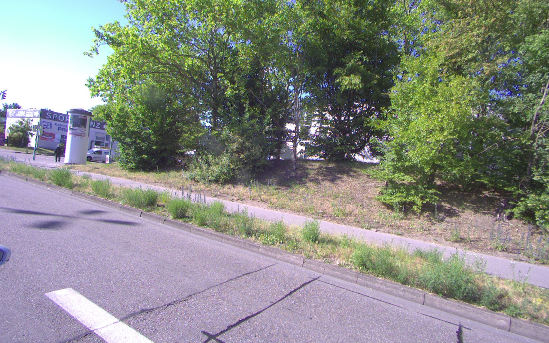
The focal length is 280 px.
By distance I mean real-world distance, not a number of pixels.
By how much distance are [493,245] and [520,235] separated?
134 cm

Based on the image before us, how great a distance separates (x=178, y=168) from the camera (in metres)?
17.3

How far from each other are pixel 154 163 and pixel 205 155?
12.6 ft

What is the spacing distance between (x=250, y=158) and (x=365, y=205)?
6.07 meters

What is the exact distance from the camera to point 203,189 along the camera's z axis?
13.2 m

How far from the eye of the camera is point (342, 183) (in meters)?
12.6

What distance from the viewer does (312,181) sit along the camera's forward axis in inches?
517

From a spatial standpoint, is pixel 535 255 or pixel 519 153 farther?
pixel 519 153

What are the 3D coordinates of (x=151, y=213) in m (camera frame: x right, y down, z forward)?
(-3.41, 0.92, 7.77)

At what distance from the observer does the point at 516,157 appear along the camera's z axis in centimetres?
893

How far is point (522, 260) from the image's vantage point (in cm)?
687

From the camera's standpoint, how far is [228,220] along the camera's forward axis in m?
7.45

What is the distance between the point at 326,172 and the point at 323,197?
267 cm

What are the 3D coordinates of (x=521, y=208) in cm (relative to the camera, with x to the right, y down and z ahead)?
(721, 83, 827)

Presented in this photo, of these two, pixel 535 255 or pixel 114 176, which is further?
pixel 114 176

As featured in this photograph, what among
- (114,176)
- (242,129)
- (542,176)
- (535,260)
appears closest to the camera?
(535,260)

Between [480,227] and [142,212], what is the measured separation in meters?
9.94

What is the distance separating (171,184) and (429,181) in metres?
11.7

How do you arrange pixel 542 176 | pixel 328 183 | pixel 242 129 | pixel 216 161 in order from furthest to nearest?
pixel 242 129 > pixel 216 161 > pixel 328 183 > pixel 542 176

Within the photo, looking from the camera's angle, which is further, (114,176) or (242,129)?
(114,176)

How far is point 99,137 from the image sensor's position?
53230mm

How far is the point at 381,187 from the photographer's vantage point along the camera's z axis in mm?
10908

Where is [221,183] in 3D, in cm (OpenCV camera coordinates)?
(-270, 20, 1396)
